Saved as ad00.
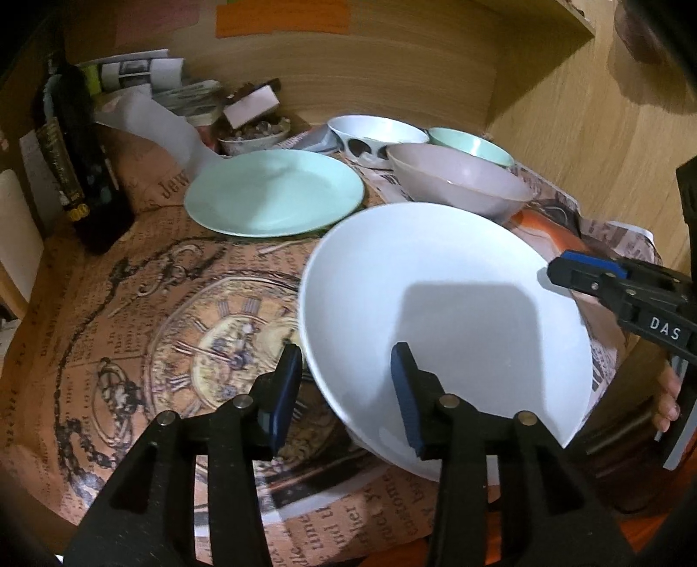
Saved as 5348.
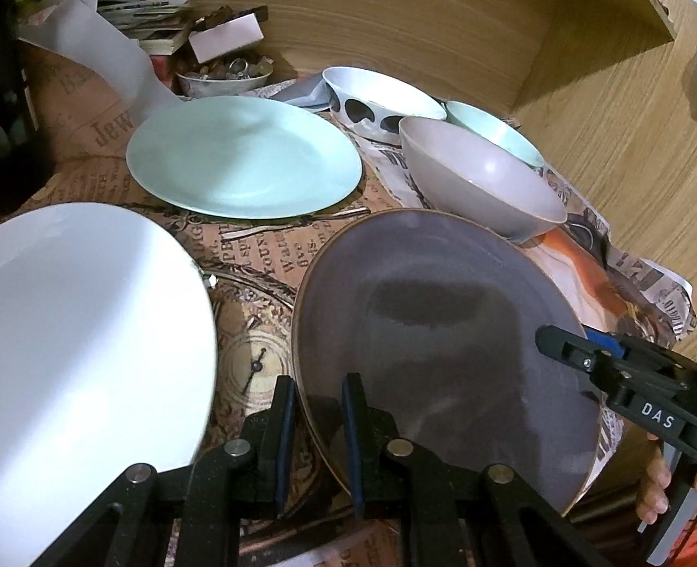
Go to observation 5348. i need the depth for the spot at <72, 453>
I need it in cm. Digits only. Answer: 8.1
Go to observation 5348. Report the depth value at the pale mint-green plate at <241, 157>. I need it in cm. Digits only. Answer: 23.5
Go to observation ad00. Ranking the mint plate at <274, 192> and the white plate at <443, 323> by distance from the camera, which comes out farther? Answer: mint plate
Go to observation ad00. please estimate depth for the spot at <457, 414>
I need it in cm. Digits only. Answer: 6.9
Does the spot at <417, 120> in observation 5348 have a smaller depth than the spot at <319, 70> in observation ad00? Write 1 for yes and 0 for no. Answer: 1
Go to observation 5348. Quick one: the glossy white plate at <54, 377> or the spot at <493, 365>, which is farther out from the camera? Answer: spot at <493, 365>
